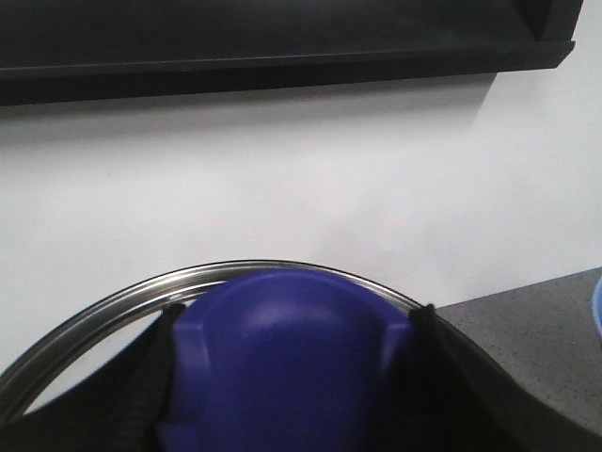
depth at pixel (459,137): 47.3 centimeters
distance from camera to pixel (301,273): 11.8 centimeters
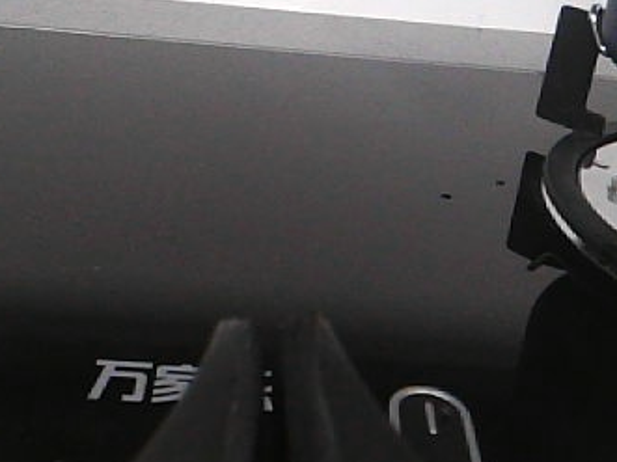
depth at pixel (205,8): 54.0 centimeters
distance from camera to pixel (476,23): 56.8 centimeters
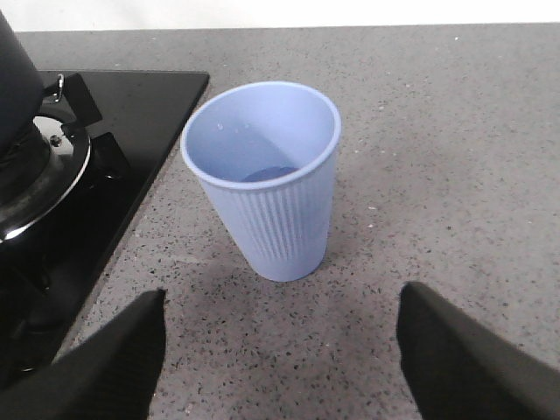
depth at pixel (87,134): 39.2 centimeters
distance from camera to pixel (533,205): 29.4 centimeters
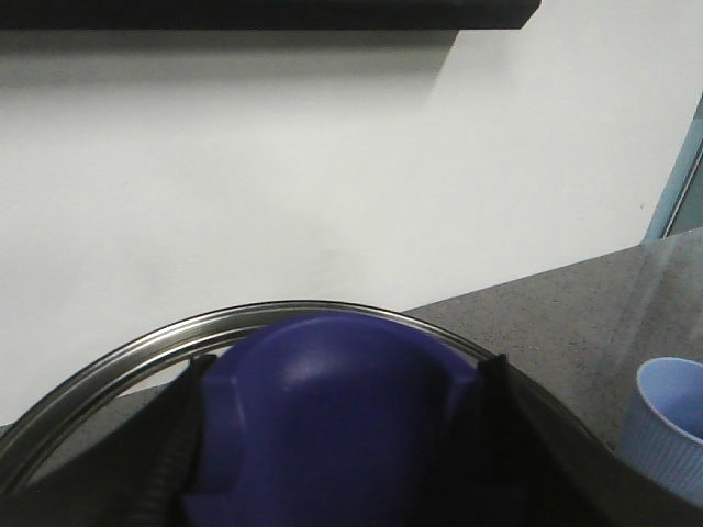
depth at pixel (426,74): 44.1 centimeters
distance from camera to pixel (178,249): 40.6 centimeters
